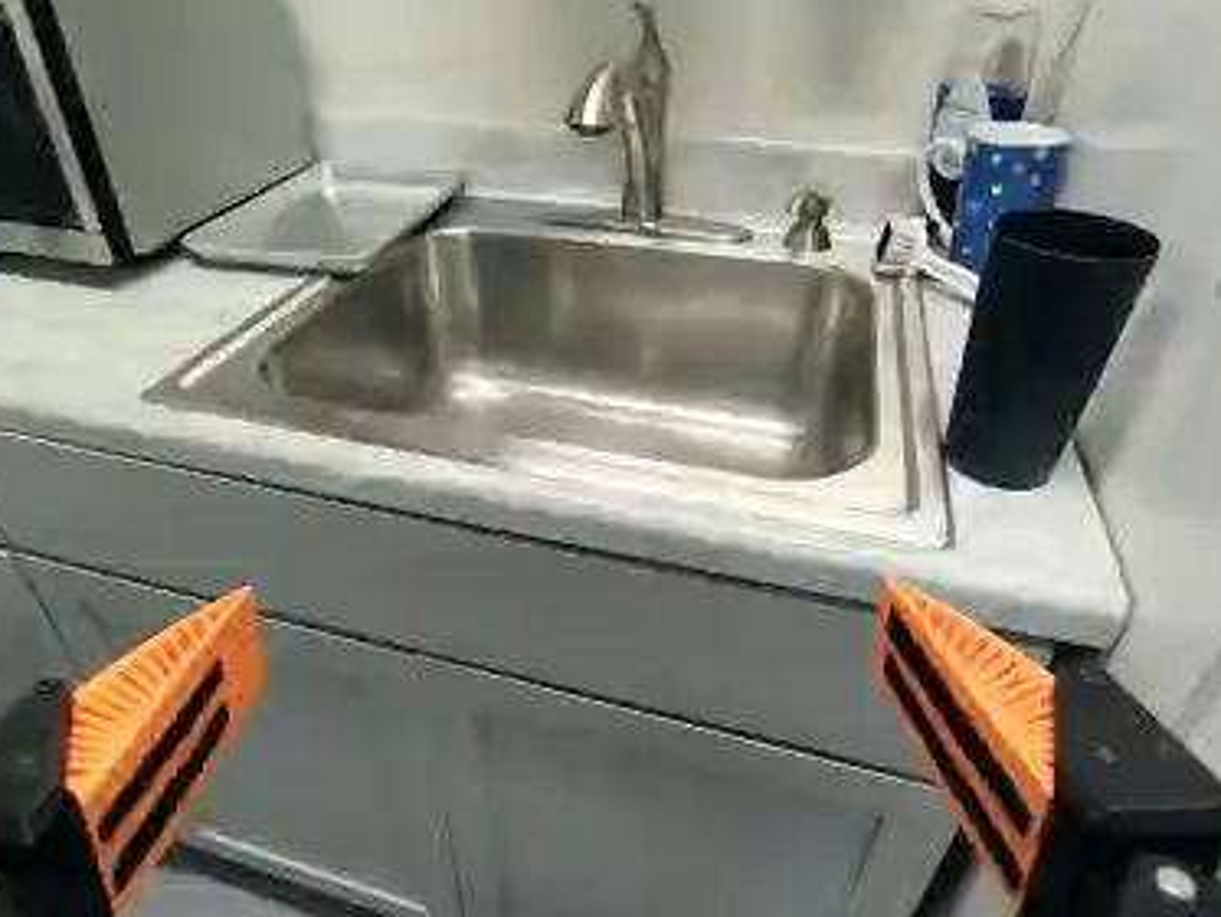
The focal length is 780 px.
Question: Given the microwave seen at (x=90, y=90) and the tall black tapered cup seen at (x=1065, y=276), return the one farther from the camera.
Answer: The microwave

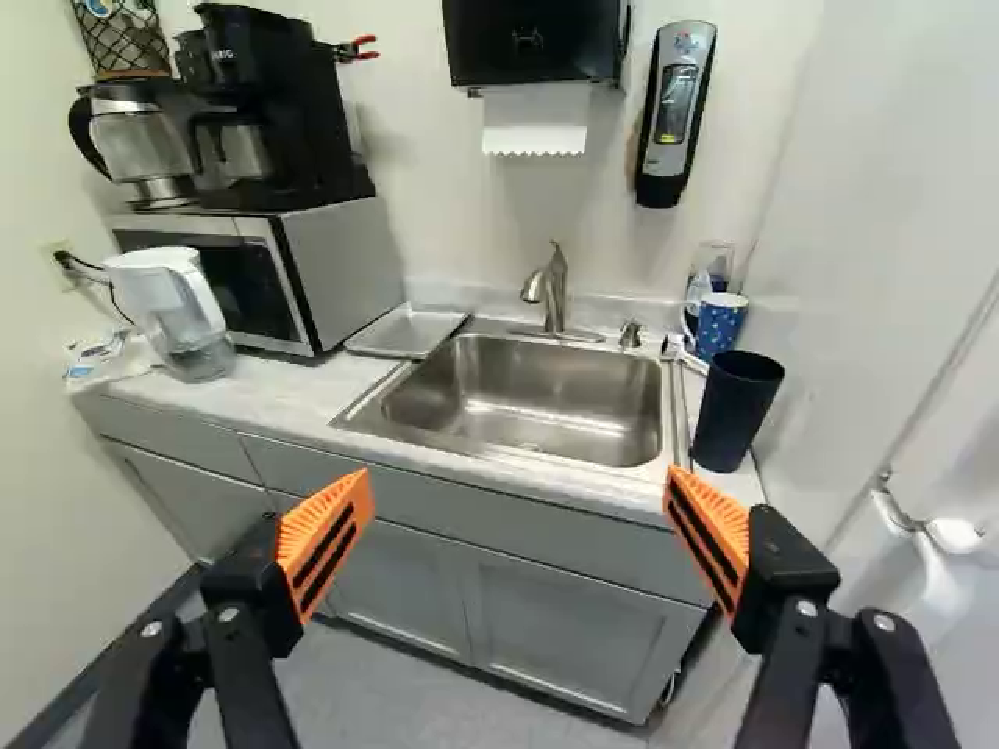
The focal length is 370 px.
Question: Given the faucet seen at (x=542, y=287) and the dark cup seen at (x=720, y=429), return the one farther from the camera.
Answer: The faucet

